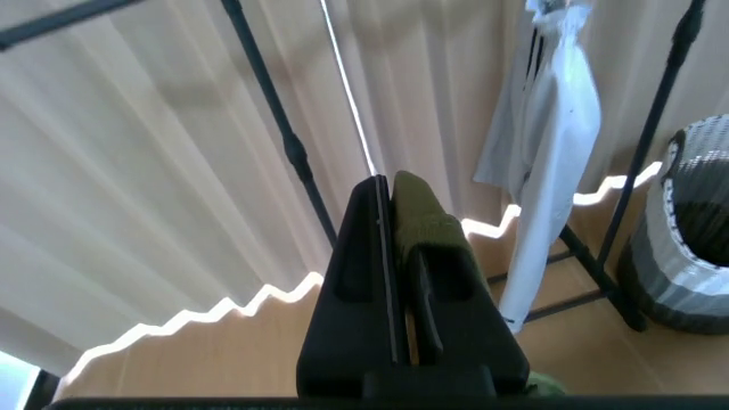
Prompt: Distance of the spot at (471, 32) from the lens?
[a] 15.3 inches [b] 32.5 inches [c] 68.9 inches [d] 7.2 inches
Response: [b] 32.5 inches

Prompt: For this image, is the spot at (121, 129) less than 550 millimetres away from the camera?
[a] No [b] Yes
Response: [a] No

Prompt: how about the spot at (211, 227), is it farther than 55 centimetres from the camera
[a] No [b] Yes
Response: [b] Yes

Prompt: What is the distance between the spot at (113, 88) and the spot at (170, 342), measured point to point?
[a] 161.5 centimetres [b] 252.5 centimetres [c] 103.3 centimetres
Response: [c] 103.3 centimetres

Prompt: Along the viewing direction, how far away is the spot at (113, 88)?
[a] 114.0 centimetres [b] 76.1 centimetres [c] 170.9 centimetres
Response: [b] 76.1 centimetres

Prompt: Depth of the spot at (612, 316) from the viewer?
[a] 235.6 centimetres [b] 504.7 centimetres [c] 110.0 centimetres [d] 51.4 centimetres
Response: [c] 110.0 centimetres

